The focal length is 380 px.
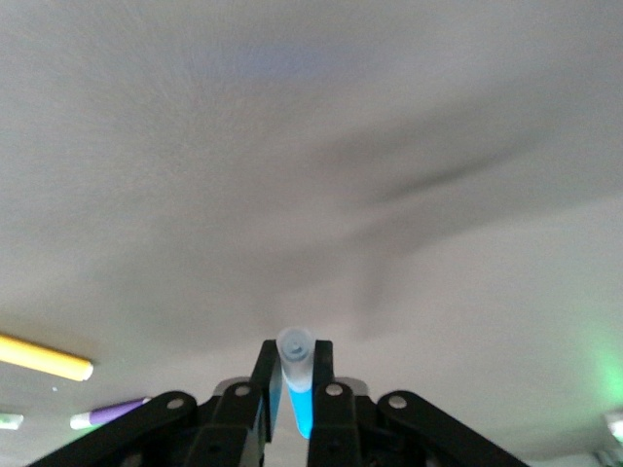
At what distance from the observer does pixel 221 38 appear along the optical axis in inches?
4.60

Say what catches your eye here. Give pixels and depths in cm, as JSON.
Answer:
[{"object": "marker", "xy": [302, 413], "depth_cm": 16.9}]

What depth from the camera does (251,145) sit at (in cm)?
14.8

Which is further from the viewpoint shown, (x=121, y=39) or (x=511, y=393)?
(x=511, y=393)

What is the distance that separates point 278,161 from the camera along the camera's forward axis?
154mm

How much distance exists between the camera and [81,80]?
0.417 ft

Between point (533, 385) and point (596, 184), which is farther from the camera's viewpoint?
point (533, 385)

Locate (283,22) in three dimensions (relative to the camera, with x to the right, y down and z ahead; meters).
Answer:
(-0.009, -0.064, 0.113)

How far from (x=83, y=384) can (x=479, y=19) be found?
1.374 feet

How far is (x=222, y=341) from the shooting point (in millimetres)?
283

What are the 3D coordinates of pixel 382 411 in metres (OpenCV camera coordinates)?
(0.019, 0.050, 0.107)

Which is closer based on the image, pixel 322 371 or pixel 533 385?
pixel 322 371

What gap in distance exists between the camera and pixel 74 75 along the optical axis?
12.6 cm

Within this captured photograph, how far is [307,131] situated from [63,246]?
147mm

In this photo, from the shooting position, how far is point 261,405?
0.116 m

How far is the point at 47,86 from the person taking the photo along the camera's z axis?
12.9 centimetres

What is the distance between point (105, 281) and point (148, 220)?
0.225ft

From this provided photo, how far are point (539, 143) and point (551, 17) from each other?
49 mm
